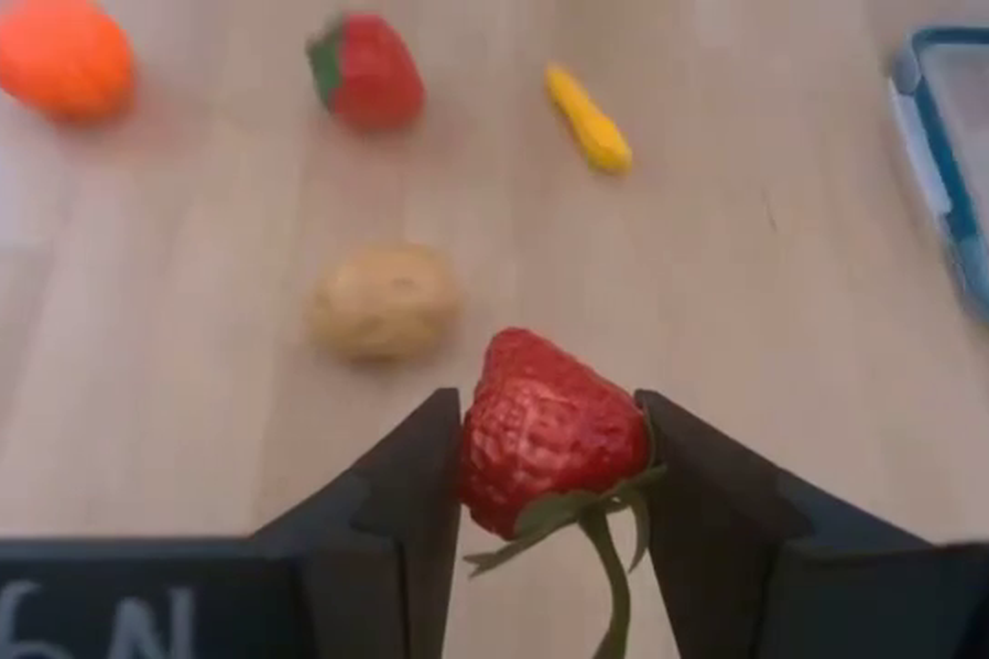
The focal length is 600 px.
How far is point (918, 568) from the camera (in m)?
0.043
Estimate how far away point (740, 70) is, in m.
0.295
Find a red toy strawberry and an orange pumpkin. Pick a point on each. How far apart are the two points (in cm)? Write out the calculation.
Red toy strawberry: pixel (369, 81), depth ≈ 24.6 cm
Orange pumpkin: pixel (54, 43), depth ≈ 23.9 cm
Gap in the image plane ≈ 12.7 cm
Depth gap = 24.6 - 23.9 = 0.7 cm
Distance = √(gap in the image plane² + depth gap²) = √(12.7² + 0.7²) = 12.7 cm
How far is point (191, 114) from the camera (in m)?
0.272
